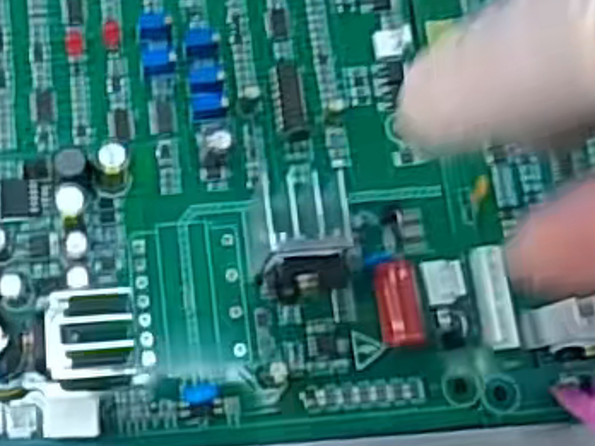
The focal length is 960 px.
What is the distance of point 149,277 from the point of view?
0.26 m

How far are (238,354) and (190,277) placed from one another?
24mm

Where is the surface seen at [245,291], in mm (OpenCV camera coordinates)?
(-15, 19, 267)

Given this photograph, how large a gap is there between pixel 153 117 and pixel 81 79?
24 mm

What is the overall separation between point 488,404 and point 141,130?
0.12m

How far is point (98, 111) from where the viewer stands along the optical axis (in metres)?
0.27

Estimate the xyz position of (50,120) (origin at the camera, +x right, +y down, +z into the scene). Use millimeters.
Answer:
(-71, -29, 268)

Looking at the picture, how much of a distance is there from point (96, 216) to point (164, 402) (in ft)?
0.18

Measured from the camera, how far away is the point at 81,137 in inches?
10.56

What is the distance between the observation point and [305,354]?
0.27 m

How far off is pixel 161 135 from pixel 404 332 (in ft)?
0.28

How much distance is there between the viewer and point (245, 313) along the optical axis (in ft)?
0.87

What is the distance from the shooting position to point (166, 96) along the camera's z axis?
0.28 metres

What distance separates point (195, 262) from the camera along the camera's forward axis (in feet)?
0.88

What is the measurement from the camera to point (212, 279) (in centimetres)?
26.7

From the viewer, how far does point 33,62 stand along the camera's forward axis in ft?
0.89

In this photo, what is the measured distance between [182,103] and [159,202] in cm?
3.0

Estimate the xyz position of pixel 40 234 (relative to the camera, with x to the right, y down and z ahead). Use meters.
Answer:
(-0.071, 0.004, 0.260)
